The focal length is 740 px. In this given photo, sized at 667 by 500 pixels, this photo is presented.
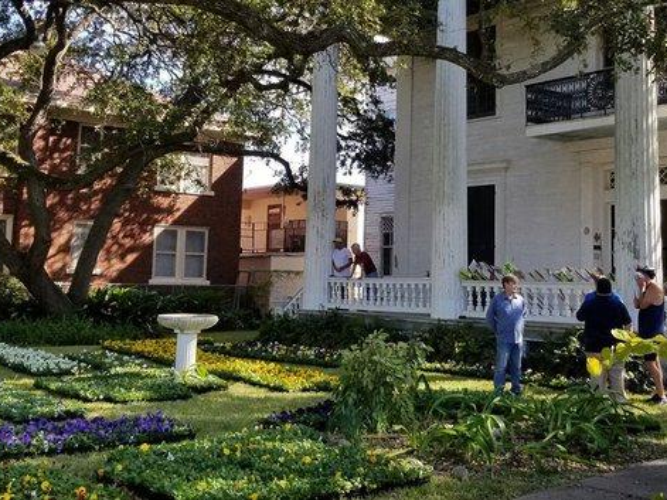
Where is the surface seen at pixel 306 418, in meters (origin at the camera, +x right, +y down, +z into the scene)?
(-0.29, 1.80, 7.91)

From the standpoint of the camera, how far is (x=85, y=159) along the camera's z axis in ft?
70.9

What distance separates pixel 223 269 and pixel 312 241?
1189 cm

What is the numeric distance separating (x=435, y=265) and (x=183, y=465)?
9.89 m

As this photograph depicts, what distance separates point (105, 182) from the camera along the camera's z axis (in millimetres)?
27113

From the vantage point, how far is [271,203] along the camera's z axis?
4268 centimetres

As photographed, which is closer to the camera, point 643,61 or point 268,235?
point 643,61

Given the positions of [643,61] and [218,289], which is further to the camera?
[218,289]

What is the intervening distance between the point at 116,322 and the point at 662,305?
15.4 meters

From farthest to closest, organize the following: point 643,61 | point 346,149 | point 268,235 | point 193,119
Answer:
point 268,235 → point 346,149 → point 193,119 → point 643,61

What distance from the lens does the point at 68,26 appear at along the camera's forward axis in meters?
18.9

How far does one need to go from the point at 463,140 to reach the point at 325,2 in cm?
398

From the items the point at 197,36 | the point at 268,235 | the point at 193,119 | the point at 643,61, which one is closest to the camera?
the point at 643,61

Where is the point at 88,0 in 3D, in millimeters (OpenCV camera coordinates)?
(-4573, -4658, 14029)

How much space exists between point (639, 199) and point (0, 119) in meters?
17.0

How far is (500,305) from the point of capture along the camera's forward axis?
32.6 ft

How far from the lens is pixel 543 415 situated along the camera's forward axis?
7.62 metres

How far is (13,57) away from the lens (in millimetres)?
21202

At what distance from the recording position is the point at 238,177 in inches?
1170

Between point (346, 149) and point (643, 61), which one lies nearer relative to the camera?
point (643, 61)

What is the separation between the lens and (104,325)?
790 inches

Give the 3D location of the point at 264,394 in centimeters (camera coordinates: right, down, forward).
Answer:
(-98, 204, 1051)

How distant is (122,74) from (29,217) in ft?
27.2
